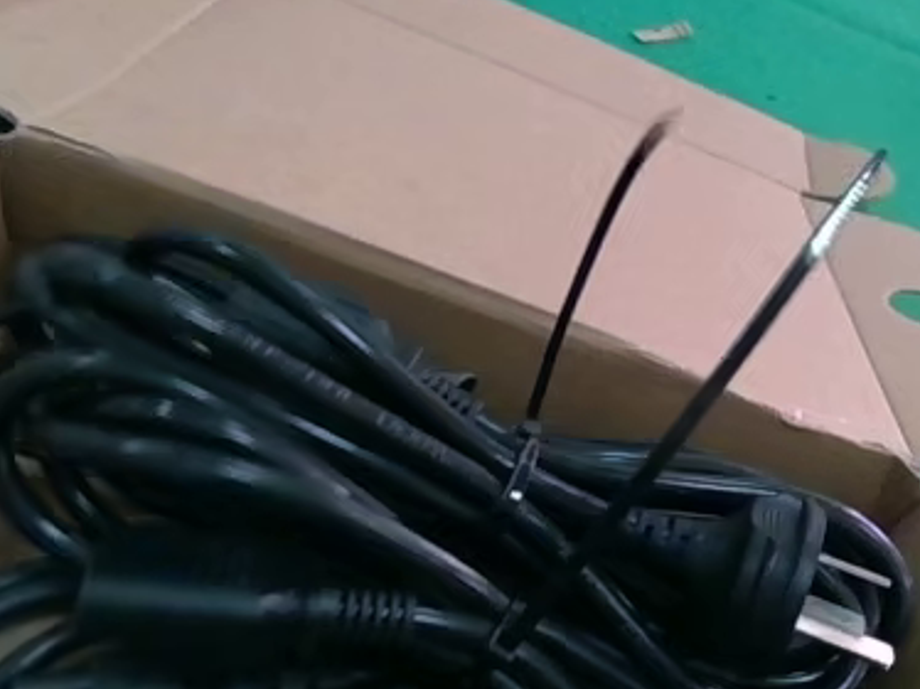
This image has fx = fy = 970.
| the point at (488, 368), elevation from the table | 34 millimeters |
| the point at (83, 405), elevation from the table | 75 millimeters |
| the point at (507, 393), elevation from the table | 29 millimeters |
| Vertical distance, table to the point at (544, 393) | 33 millimeters |
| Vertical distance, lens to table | 220 millimeters |
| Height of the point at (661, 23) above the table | 0 millimeters |
